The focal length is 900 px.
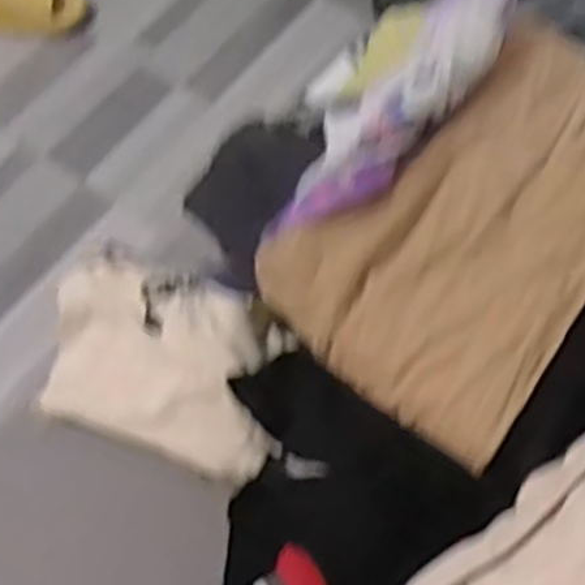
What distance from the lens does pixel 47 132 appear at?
4.763 ft

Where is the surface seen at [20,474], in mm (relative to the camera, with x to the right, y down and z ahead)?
(-220, 149, 756)

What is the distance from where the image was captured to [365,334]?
535 millimetres

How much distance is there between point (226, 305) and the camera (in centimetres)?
73.7

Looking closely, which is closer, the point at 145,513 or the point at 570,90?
the point at 570,90

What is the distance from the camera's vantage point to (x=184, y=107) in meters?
1.453

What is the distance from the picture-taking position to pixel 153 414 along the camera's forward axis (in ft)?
2.361

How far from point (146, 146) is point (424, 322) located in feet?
3.173

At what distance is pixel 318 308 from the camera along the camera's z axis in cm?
54.3

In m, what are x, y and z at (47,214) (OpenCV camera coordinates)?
(-0.353, -0.112, 1.361)

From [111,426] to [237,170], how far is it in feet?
0.750

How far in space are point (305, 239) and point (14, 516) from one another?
37.2cm

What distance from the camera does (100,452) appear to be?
0.748 m

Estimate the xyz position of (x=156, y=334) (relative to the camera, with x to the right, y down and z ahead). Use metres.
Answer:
(-0.108, 0.034, 0.741)

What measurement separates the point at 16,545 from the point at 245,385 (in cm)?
23.2

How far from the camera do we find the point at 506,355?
0.525 meters

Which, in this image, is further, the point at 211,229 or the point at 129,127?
the point at 129,127

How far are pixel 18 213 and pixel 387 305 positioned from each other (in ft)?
3.093

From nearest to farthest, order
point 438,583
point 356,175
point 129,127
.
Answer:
1. point 438,583
2. point 356,175
3. point 129,127

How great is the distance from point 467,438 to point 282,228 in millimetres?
168

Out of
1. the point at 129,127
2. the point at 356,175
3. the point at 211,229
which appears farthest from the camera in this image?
the point at 129,127

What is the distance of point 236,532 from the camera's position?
63.9cm

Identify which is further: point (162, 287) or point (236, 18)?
point (236, 18)
